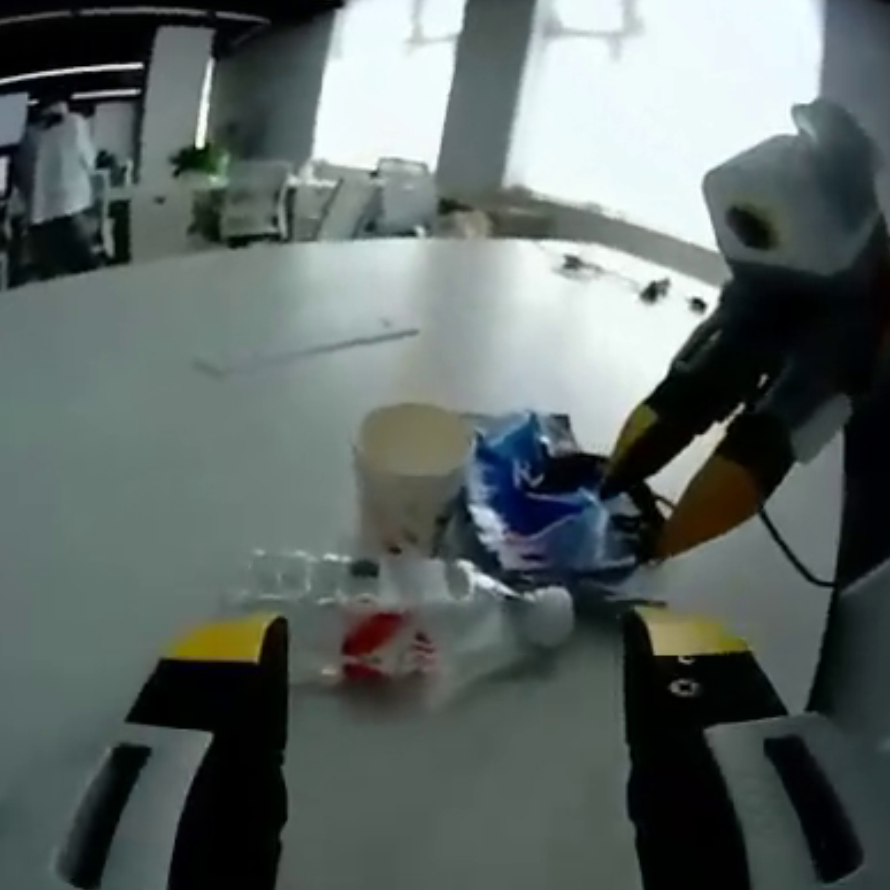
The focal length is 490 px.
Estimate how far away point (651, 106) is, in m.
2.00
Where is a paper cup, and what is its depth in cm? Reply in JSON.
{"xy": [412, 445], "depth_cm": 29.8}
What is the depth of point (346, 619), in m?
0.19
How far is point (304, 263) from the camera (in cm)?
91.6
